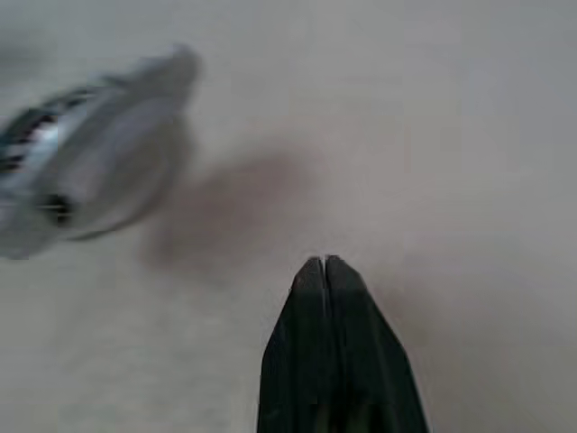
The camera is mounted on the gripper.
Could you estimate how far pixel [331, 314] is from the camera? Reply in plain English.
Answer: From where the picture was taken, pixel [331, 314] is about 7.3 centimeters away.
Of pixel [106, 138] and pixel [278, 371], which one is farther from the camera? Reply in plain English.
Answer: From the camera's viewpoint, the farther of pixel [278, 371] and pixel [106, 138] is pixel [106, 138].
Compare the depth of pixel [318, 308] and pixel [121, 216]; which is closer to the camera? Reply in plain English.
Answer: Pixel [318, 308] and pixel [121, 216] differ in depth, and the closer of them is pixel [318, 308].
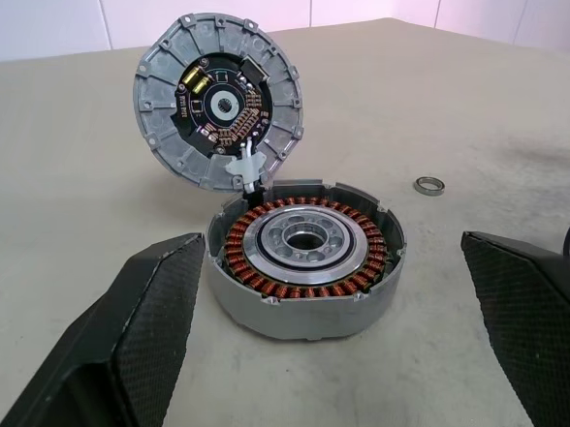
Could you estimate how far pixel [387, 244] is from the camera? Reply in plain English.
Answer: From where the picture was taken, pixel [387, 244] is about 15.7 centimeters away.
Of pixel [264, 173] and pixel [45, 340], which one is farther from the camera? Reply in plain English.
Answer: From the camera's viewpoint, the farther of pixel [45, 340] and pixel [264, 173] is pixel [264, 173].
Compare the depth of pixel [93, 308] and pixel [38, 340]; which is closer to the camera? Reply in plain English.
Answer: Pixel [93, 308] and pixel [38, 340] differ in depth, and the closer of them is pixel [93, 308].
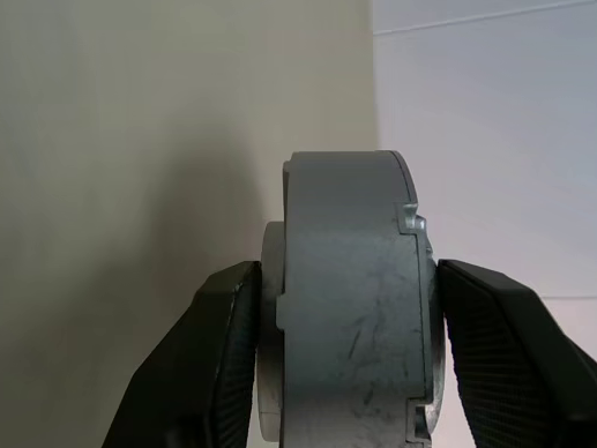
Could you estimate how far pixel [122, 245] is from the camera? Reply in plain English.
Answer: From where the picture was taken, pixel [122, 245] is about 10.3 centimeters away.
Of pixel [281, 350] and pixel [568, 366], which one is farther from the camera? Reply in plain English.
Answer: From the camera's viewpoint, the farther of pixel [568, 366] and pixel [281, 350] is pixel [281, 350].
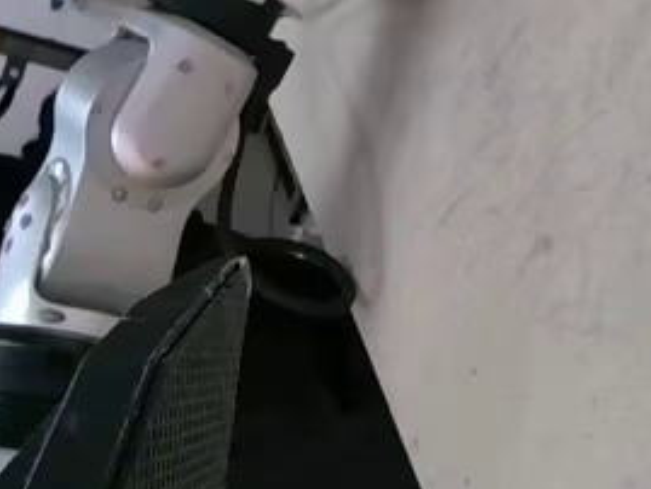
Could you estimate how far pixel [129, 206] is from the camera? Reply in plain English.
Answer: From where the picture was taken, pixel [129, 206] is about 33.7 centimeters away.
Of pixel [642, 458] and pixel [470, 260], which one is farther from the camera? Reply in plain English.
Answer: From the camera's viewpoint, the farther of pixel [470, 260] and pixel [642, 458] is pixel [470, 260].
